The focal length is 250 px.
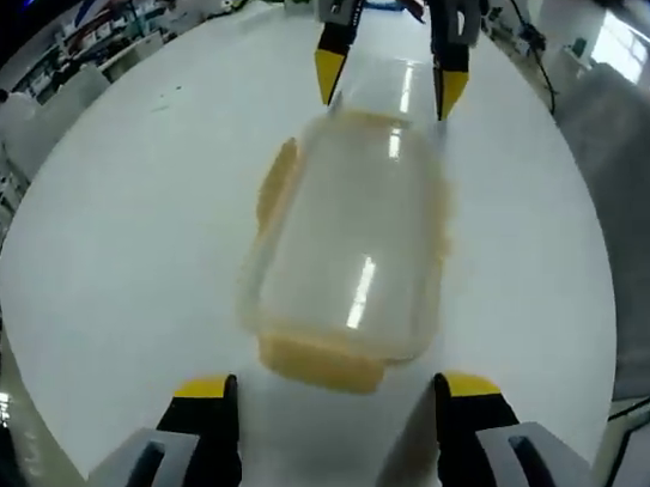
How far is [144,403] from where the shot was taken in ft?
0.360

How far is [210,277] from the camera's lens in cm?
14.9

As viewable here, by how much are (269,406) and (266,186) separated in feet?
0.474

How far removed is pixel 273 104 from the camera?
234 millimetres

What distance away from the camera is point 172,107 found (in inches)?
10.66

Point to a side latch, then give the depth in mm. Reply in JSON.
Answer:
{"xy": [277, 183], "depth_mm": 179}

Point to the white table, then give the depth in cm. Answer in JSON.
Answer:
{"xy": [125, 233], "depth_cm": 17.3}

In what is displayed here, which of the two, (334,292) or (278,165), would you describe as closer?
(334,292)

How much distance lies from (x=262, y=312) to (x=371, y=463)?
0.104 meters

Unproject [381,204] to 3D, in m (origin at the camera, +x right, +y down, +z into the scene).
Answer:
(0.037, -0.027, 0.165)

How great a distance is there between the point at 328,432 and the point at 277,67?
394mm

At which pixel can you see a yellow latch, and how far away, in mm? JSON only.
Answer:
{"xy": [321, 361], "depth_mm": 122}

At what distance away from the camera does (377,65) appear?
0.277m

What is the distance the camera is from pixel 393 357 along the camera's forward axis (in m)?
0.120

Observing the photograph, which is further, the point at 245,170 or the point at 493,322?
the point at 245,170

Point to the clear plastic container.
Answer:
[350, 248]

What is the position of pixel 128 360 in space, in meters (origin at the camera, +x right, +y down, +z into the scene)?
(-0.139, 0.079, 0.123)

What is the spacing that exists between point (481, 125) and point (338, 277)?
22.5 cm

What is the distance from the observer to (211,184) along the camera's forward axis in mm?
186

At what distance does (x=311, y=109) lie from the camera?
22.4 centimetres
